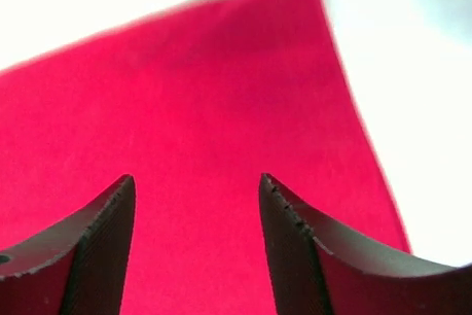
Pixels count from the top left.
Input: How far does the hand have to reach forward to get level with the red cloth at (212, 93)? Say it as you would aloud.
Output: fifty-eight millimetres
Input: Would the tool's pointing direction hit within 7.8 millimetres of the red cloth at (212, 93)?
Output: no
